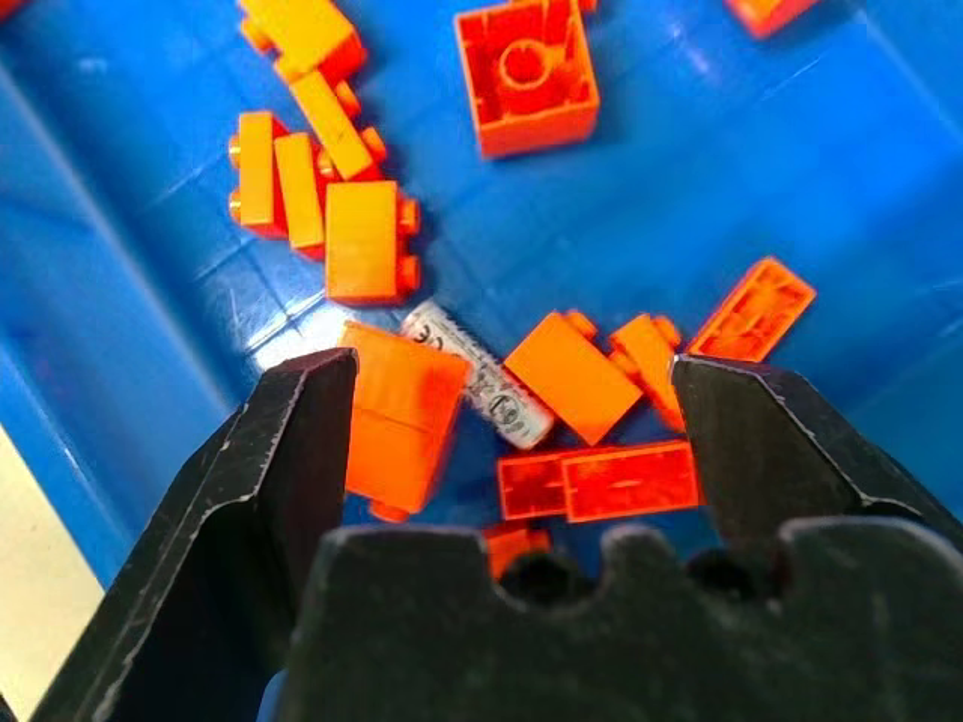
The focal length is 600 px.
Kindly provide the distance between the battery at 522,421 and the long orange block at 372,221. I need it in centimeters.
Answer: approx. 6.1 centimeters
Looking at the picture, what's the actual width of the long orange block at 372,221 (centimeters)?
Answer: approx. 1.9 centimeters
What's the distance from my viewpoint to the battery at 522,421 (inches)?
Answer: approx. 5.6 inches
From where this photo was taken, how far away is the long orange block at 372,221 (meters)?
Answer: approx. 0.146 meters
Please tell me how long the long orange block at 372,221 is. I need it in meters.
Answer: approx. 0.030 meters
